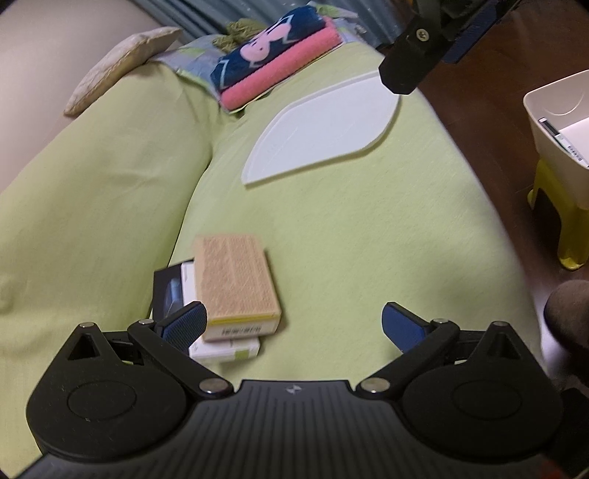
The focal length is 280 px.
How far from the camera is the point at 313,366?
0.687ft

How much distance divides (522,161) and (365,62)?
504 mm

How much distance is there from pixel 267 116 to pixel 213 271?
51.9 centimetres

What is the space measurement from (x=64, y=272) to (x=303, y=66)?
908 mm

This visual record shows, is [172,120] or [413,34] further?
[172,120]

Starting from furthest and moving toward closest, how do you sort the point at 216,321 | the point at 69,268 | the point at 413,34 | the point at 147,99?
the point at 147,99, the point at 69,268, the point at 216,321, the point at 413,34

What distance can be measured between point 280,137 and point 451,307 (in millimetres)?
410

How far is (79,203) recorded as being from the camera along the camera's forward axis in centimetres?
45.0

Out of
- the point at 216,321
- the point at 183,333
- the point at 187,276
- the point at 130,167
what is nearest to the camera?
the point at 183,333

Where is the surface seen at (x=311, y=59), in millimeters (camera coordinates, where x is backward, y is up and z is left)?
(-793, 605, -44)

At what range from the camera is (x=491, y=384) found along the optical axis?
0.162 ft

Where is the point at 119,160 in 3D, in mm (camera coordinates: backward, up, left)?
(-559, 192, 437)

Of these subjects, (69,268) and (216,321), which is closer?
(216,321)

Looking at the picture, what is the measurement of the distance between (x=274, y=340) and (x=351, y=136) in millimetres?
262

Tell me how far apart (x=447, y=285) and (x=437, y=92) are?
3.642 ft

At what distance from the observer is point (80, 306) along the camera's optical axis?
39.7 cm

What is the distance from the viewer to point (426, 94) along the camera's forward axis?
98.0cm

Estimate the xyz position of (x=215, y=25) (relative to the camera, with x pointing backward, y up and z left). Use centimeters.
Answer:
(-138.7, 142.6, 55.7)

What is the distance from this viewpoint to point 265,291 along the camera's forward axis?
0.257 m

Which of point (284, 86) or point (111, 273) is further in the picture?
point (284, 86)

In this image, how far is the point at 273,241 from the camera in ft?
1.090

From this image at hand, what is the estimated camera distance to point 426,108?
31.1cm

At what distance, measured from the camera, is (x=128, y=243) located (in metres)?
0.520
